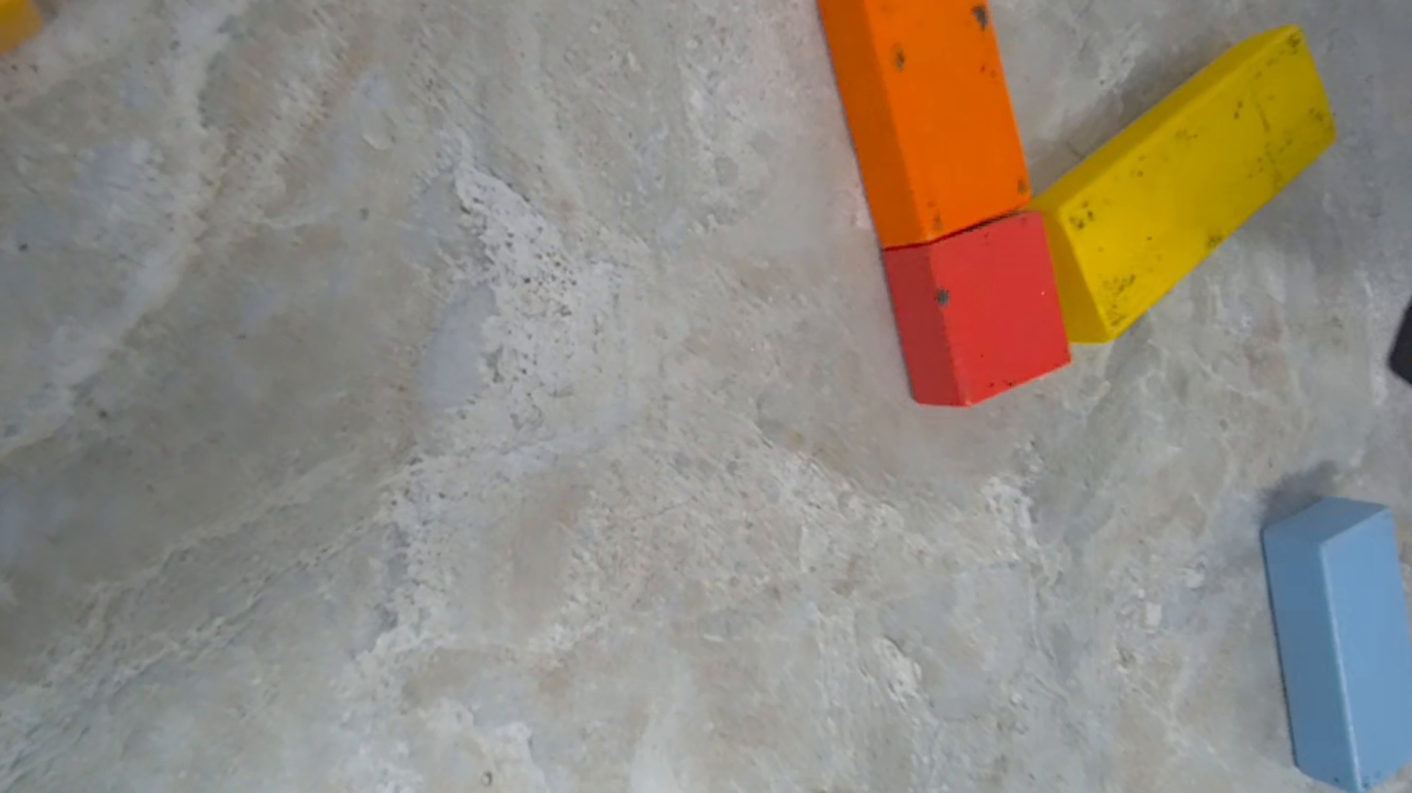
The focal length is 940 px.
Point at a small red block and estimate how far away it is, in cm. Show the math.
Position in the image: (972, 310)
Endpoints: (960, 232), (997, 394)
Span in pixels = √((997 − 960)² + (394 − 232)²) = 166 px
Real span ≈ 3.0 cm
Depth = focal length × real span ÷ span in pixels = 940 × 3.0 ÷ 166 = 17.0 cm
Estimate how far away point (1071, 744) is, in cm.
20.8
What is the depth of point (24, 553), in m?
0.130
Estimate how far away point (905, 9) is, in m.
0.174
